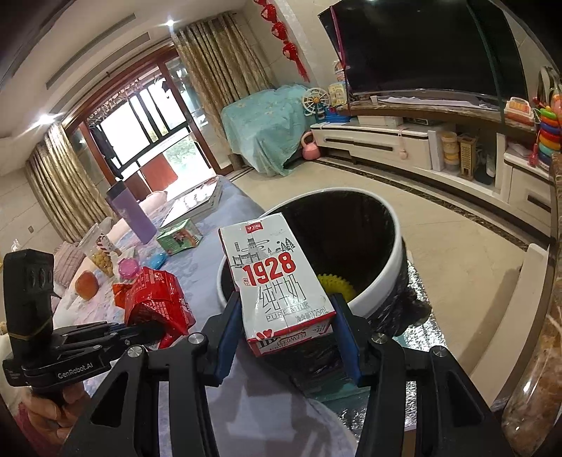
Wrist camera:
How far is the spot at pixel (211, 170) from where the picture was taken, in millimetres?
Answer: 2942 millimetres
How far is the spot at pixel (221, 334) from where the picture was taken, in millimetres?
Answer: 81 millimetres
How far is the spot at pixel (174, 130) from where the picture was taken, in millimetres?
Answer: 3050 millimetres
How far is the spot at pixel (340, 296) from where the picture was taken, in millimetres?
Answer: 109 millimetres
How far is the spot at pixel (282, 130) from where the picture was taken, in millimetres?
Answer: 1652 millimetres
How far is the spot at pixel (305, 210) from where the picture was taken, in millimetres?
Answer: 297 millimetres
